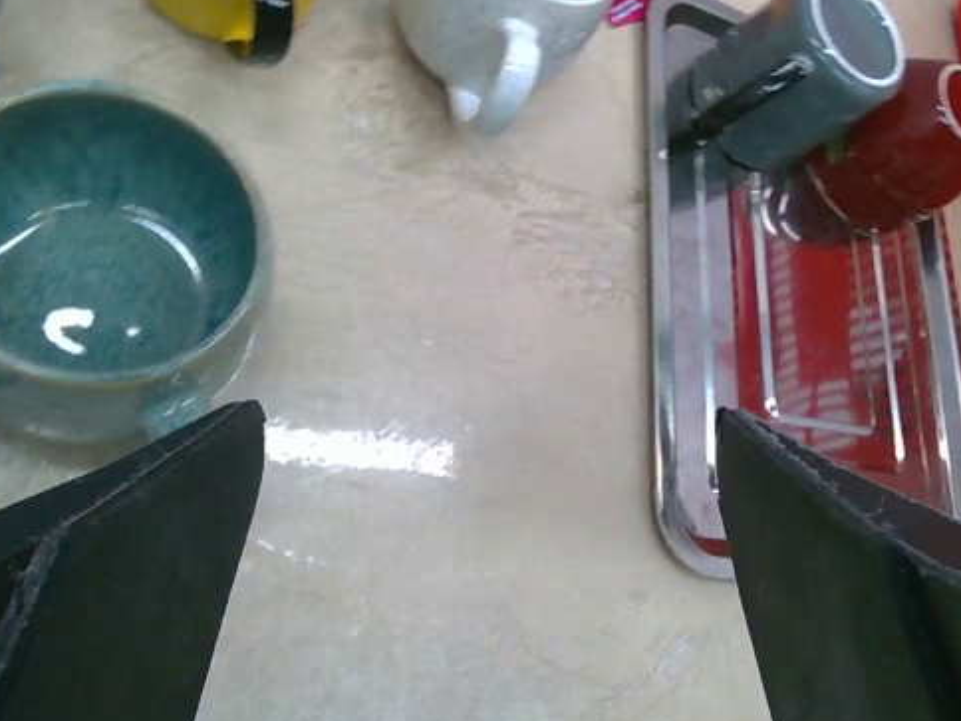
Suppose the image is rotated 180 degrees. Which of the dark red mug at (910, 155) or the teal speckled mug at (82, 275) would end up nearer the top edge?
the teal speckled mug
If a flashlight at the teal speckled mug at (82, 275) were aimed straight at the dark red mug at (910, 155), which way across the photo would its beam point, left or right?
right
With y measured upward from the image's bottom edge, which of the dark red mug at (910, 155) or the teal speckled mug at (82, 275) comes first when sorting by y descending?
the dark red mug
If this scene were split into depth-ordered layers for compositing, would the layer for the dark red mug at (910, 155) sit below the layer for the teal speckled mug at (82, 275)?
yes
